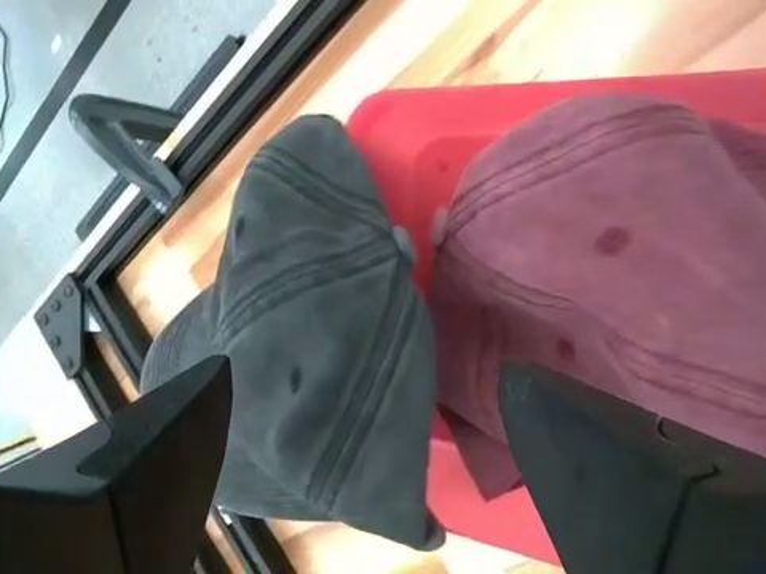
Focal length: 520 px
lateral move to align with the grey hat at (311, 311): left: 0.014 metres
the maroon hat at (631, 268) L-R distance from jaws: right: 0.090 metres
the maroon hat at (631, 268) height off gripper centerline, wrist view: up: 0.005 metres
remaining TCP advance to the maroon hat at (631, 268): 0.064 metres
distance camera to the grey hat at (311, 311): 0.192 metres
